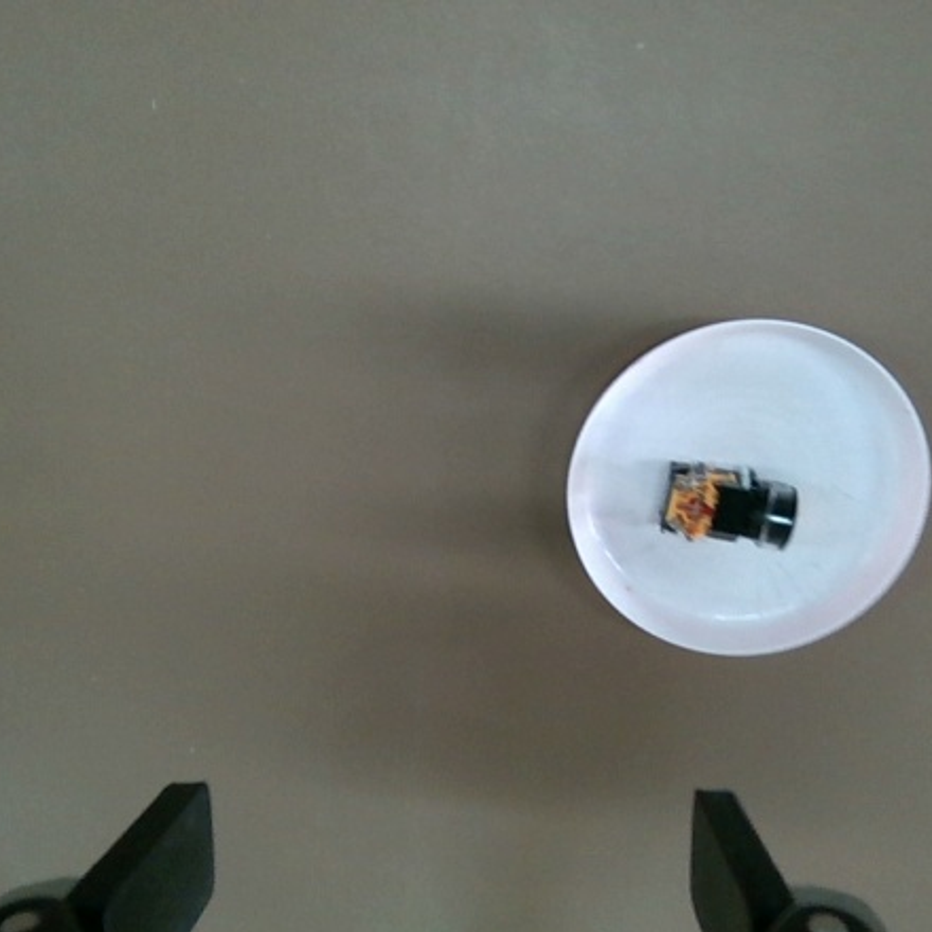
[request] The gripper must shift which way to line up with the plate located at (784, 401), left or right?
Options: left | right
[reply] right
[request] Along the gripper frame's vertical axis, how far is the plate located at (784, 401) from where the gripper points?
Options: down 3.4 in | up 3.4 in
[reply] up 3.4 in
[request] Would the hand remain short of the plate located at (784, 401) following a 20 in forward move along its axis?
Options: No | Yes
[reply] No
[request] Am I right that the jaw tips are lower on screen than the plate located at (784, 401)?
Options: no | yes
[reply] yes
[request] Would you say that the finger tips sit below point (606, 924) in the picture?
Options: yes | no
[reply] no
